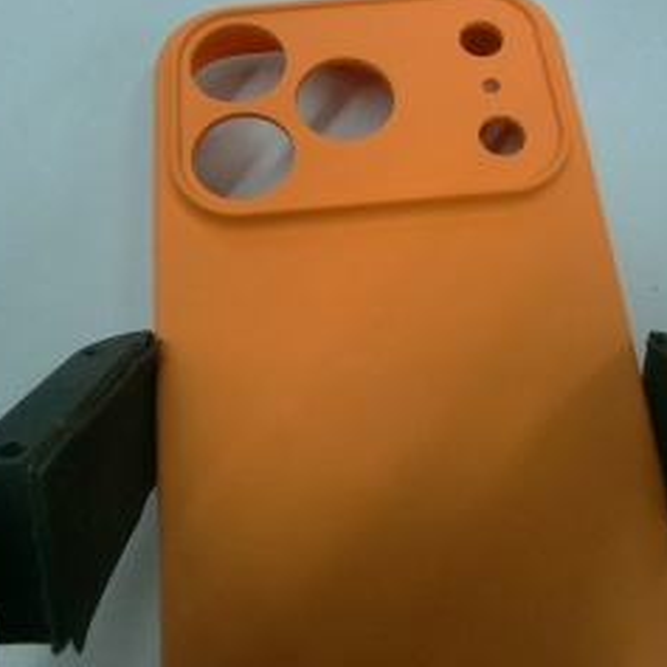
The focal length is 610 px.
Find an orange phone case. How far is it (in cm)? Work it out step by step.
Pixel: (412, 505)
Edges: (164, 339), (626, 328)
Span in the image = √((626 − 164)² + (339 − 328)²) = 462 px
Physical span ≈ 6.6 cm
Distance from the camera = focal length × physical span / span in the image = 610 × 6.6 / 462 = 8.7 cm
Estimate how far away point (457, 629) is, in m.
0.076
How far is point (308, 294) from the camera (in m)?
0.088
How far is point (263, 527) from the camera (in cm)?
8.1
